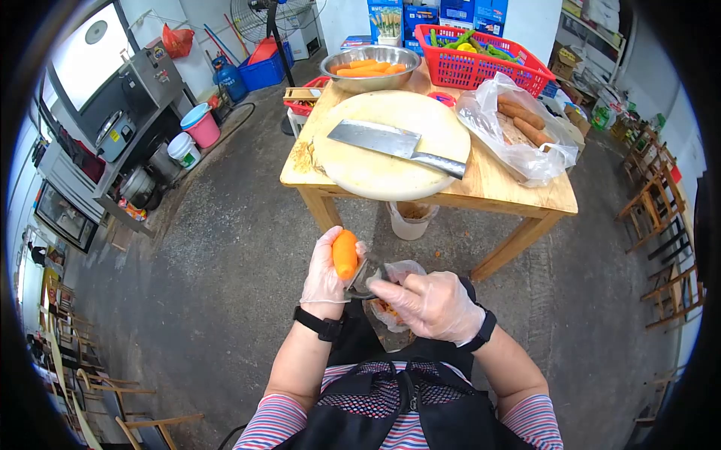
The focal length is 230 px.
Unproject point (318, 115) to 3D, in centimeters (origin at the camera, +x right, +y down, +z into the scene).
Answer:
(-12.5, -33.8, 61.8)

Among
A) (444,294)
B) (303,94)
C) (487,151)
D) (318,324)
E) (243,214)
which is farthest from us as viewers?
(243,214)

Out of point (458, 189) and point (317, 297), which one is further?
point (458, 189)

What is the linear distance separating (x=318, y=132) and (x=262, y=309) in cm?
94.4

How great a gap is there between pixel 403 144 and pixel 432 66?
388mm

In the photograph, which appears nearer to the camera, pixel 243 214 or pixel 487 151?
pixel 487 151

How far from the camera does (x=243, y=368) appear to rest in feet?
2.901

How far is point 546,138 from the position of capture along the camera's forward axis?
0.459 metres

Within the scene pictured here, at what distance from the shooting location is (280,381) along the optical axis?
289 mm

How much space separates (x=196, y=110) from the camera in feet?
4.492

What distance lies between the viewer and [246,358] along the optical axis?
0.924 meters

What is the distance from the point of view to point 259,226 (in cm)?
130.6

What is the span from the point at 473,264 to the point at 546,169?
849 millimetres

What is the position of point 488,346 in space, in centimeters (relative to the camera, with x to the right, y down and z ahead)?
(17.9, 16.4, 25.8)

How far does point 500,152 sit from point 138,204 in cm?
192.9

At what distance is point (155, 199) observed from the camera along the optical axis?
1.199m

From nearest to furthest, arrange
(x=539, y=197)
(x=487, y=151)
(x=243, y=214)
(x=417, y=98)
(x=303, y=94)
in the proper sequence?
1. (x=539, y=197)
2. (x=487, y=151)
3. (x=417, y=98)
4. (x=303, y=94)
5. (x=243, y=214)

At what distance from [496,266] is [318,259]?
837 millimetres

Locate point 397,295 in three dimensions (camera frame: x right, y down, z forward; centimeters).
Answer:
(4.1, 7.3, 25.0)

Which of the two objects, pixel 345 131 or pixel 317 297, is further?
pixel 345 131

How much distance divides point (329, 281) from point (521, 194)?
1.514 ft

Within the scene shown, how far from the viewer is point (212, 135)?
1.574m

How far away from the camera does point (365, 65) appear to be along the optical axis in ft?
2.250
